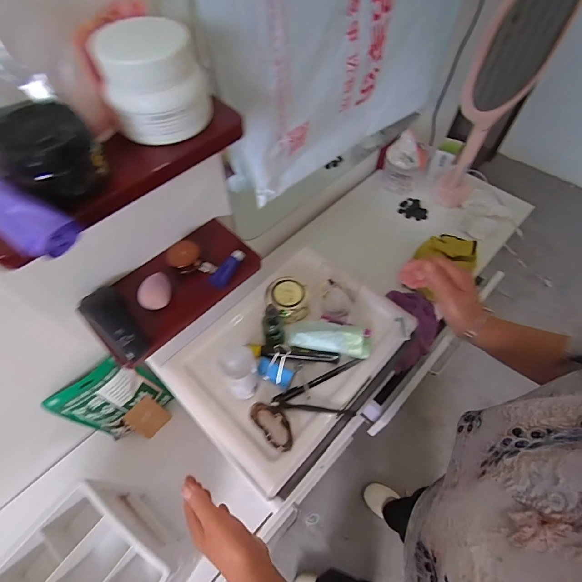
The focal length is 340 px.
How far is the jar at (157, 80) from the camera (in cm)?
31.0
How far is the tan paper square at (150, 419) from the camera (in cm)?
73.8
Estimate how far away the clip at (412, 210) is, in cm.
89.6
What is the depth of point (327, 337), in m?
0.47
